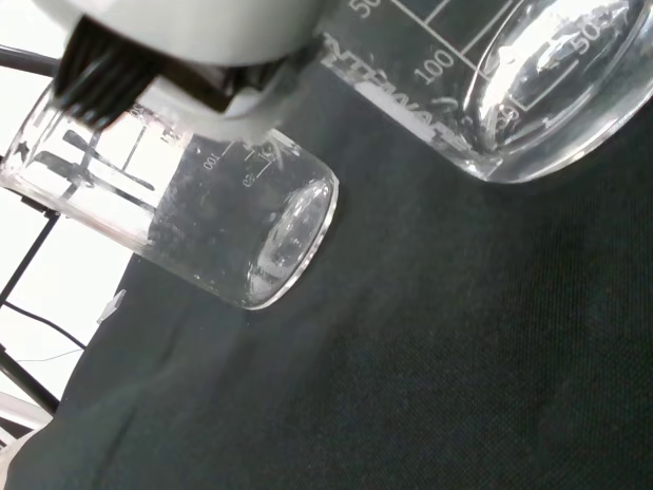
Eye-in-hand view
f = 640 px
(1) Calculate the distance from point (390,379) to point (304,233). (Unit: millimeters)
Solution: About 86 mm apart.
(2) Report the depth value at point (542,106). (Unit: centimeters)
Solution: Close to 12.9 cm.
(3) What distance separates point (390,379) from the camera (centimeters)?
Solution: About 14.4 cm from the camera.
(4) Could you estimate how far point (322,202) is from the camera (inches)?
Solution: Maybe 8.9 in.
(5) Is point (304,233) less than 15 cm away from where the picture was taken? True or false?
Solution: False
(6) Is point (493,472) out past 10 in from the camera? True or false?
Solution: False
